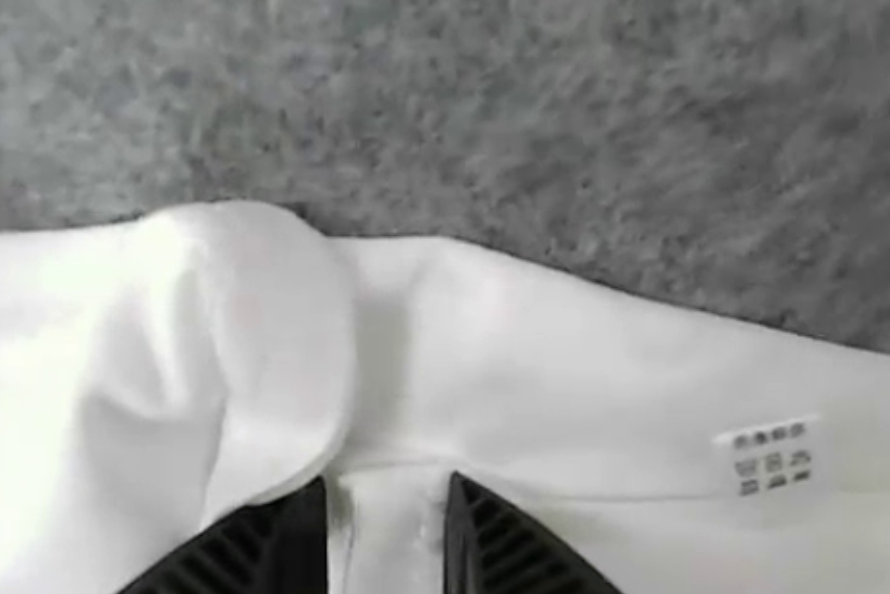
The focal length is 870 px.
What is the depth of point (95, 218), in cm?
11.4
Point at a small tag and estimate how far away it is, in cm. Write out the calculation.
Position in the image: (769, 460)
Edge pixels: (726, 467), (815, 450)
Span in the image = √((815 − 726)² + (467 − 450)²) = 91 px
True span ≈ 1.2 cm
Depth = focal length × true span ÷ span in the image = 870 × 1.2 ÷ 91 = 11.5 cm
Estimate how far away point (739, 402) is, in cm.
11.5
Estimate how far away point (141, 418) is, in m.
0.115
